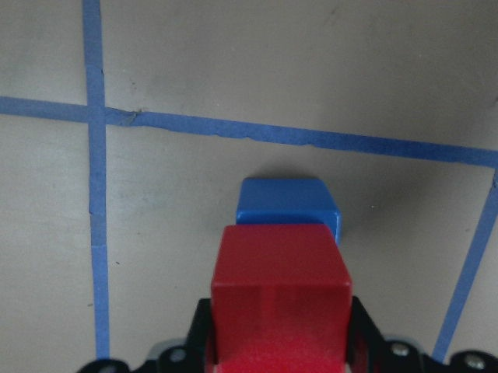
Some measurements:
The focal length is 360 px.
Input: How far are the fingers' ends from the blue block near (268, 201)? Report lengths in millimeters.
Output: 54 millimeters
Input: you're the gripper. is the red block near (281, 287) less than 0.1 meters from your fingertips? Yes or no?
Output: yes
